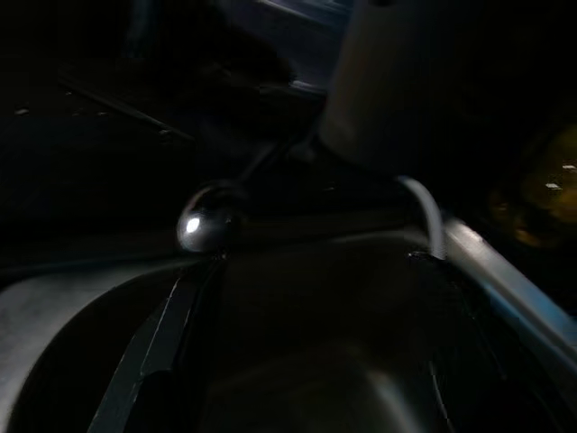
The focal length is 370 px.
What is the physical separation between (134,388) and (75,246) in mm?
180

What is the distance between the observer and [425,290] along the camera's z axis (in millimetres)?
97

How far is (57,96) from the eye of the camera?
12.20 inches

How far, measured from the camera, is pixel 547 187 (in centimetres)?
34.3

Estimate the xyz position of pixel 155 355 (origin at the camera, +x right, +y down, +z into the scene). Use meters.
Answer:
(-0.026, 0.028, 0.068)

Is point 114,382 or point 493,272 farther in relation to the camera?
point 493,272

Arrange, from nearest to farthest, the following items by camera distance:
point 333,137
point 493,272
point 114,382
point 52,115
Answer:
point 114,382
point 52,115
point 493,272
point 333,137

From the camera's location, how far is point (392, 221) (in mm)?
351

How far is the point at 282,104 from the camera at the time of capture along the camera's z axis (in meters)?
0.451

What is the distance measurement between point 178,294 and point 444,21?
0.970 feet

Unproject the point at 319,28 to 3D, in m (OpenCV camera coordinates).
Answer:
(0.037, -0.222, 0.446)

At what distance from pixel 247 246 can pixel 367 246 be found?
123 millimetres

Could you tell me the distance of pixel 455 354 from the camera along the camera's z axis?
79 millimetres

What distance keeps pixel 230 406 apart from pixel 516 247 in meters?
0.317

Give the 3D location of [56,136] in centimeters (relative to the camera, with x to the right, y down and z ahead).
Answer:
(-17.2, -5.3, 26.4)

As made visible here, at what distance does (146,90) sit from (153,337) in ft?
1.163

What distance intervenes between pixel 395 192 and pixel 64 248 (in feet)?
0.908

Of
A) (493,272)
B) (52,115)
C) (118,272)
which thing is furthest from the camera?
(493,272)

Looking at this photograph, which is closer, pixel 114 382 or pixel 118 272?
pixel 114 382

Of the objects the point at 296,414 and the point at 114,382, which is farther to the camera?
the point at 296,414

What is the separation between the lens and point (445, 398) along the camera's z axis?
0.081 meters

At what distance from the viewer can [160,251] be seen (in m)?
0.240

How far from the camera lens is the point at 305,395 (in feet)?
1.263
